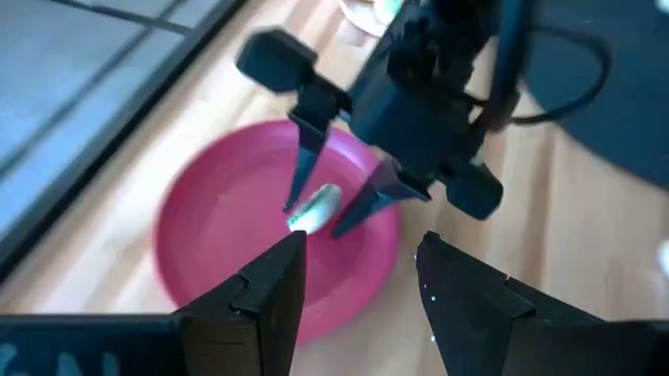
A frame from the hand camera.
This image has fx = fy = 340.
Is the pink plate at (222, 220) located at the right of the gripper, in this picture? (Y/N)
N
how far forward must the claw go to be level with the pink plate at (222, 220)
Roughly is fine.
7 in
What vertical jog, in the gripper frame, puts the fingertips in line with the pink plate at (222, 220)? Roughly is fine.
down by 3 in
